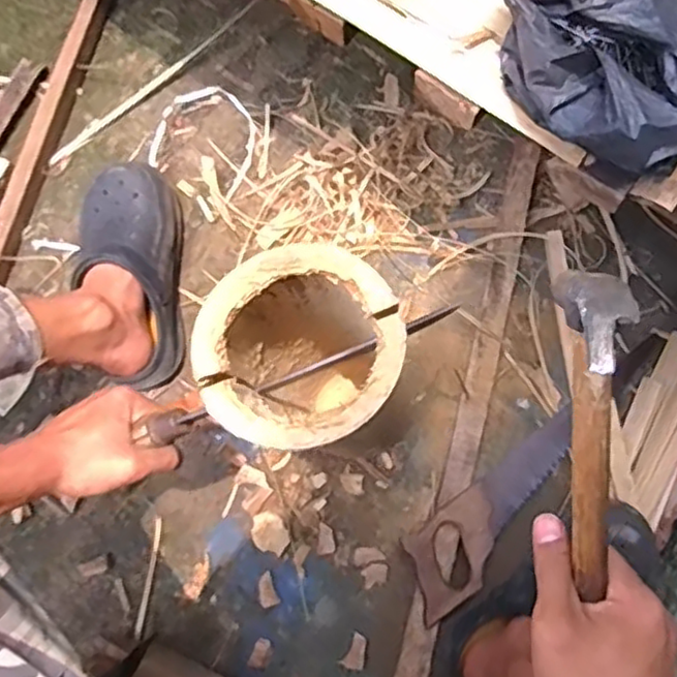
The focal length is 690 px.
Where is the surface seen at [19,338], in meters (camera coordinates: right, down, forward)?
(-0.296, -0.001, 0.692)

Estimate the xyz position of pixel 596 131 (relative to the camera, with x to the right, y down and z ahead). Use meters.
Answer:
(0.191, -0.153, 0.485)

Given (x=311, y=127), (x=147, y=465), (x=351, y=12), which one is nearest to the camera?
(x=147, y=465)

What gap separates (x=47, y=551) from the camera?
87.2 centimetres

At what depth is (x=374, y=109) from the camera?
94.6 cm

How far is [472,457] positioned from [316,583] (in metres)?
0.23

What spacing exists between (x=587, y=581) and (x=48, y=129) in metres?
0.89

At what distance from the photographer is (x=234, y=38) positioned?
979mm

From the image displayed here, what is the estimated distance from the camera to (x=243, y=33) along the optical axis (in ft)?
3.20

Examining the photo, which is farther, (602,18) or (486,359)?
(486,359)

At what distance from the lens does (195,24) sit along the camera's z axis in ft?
3.27

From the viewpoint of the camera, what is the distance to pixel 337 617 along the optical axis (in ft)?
2.70

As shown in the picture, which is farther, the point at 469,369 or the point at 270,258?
the point at 469,369

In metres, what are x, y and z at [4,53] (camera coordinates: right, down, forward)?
(-0.460, -0.400, 1.014)

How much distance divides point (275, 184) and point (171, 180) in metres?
0.14

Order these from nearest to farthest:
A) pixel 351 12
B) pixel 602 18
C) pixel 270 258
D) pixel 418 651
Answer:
pixel 270 258 < pixel 602 18 < pixel 351 12 < pixel 418 651

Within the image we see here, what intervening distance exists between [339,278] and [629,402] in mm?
556

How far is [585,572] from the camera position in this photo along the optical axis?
1.176 ft

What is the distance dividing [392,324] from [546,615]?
181 mm

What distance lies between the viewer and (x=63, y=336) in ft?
2.44

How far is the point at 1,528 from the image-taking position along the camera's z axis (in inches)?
34.96

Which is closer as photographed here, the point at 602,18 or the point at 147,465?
the point at 602,18

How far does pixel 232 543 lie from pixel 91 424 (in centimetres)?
36.4
